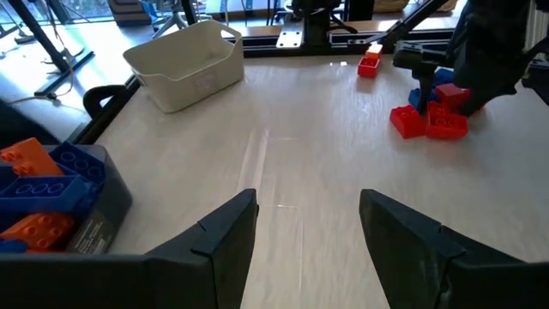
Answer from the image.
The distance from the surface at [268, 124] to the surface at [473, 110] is thirty centimetres.
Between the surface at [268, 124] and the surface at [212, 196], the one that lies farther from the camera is the surface at [268, 124].
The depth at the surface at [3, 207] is twenty-six centimetres.
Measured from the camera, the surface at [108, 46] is two hundred ninety-five centimetres away.
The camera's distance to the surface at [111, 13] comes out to three hundred twenty-nine centimetres.
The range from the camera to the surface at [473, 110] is thirty-nine centimetres.
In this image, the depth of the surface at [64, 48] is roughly two hundred sixty-six centimetres.
